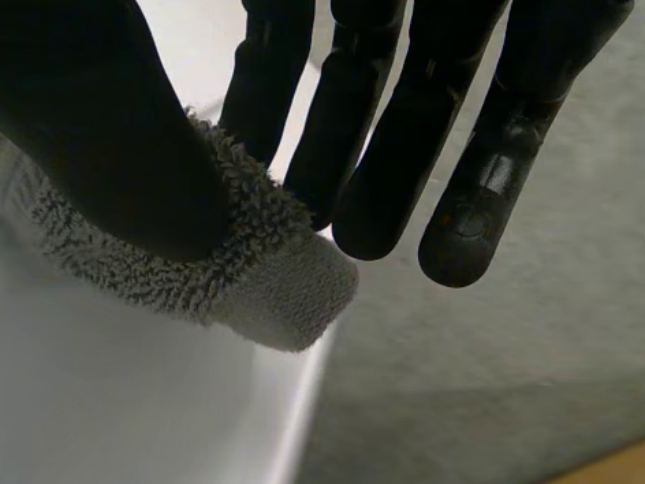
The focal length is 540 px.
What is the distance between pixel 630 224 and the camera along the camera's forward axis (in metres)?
0.61

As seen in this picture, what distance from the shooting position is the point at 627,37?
562 mm

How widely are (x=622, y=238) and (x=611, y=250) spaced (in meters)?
0.02

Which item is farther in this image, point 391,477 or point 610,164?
point 391,477

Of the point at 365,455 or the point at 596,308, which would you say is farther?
the point at 365,455

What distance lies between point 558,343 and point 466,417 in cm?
16.9

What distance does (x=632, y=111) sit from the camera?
57.9cm

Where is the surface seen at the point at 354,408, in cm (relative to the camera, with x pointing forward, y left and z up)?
(81.6, -4.9, -25.5)

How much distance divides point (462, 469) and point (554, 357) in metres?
0.23

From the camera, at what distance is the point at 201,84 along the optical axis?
37.7cm

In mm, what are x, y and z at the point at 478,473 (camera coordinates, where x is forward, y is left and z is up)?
(788, -230, -342)

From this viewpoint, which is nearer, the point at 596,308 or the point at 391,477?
the point at 596,308

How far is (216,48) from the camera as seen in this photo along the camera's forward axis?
1.409 feet

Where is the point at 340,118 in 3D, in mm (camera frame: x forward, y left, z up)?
(156, -5, 35)

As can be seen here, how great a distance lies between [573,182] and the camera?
0.62 metres

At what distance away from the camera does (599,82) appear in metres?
0.58

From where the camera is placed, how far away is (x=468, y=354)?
0.72 meters

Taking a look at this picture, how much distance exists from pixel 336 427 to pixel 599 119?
1.835ft

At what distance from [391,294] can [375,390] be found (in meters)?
0.16

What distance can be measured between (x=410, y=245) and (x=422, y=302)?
0.08 m

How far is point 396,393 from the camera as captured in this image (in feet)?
2.58
